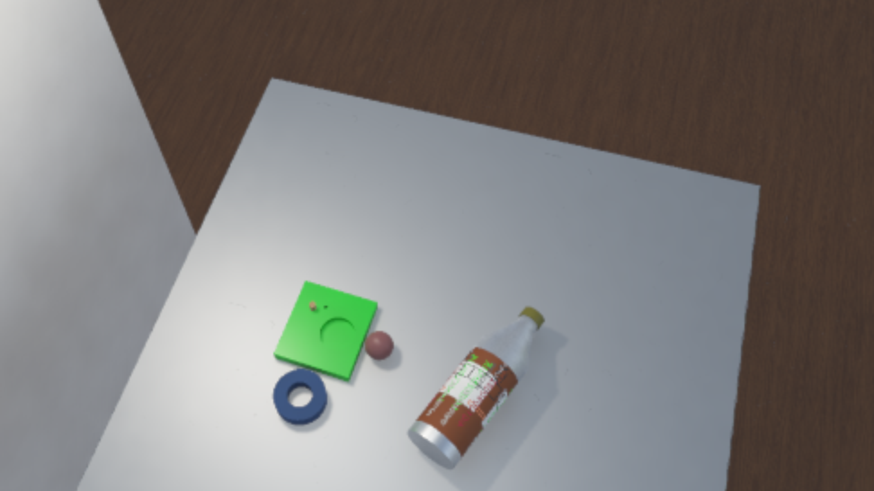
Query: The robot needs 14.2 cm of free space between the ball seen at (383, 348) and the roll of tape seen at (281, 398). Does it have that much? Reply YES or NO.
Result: NO
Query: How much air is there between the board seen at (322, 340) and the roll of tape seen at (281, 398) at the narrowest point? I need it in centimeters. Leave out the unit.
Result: 0.7
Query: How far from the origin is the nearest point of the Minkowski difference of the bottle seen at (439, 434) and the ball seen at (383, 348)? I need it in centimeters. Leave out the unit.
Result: 8.2
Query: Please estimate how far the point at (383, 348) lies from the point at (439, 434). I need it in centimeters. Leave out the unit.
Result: 14.3
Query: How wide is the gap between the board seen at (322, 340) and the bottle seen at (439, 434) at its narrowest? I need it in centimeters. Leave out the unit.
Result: 10.6
